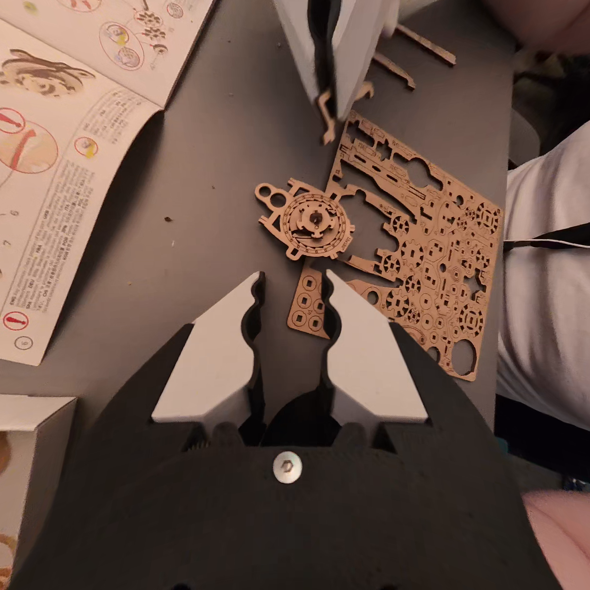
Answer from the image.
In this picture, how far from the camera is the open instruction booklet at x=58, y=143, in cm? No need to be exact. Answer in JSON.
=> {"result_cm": 11}
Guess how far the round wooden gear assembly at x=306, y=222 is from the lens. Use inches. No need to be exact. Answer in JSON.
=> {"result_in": 6}
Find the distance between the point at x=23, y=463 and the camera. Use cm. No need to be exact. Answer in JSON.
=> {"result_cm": 11}
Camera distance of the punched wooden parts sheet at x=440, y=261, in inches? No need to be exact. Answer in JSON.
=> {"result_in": 8}
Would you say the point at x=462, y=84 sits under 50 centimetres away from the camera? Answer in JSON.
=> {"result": true}
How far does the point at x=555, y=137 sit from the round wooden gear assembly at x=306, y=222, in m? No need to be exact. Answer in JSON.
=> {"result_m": 2.07}
